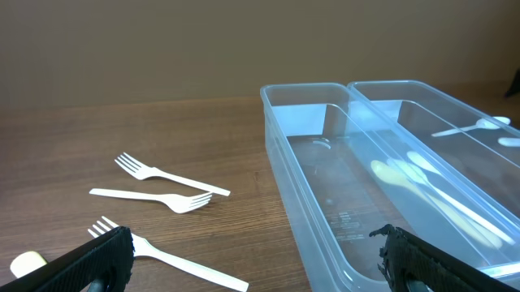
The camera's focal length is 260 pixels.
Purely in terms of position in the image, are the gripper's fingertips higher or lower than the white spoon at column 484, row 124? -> lower
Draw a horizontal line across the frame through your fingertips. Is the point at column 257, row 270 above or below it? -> below
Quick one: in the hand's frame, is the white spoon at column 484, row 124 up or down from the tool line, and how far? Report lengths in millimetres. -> down 45 mm
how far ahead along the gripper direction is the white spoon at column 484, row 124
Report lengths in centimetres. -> 23.1 cm
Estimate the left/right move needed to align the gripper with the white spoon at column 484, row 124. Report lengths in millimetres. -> right 276 mm
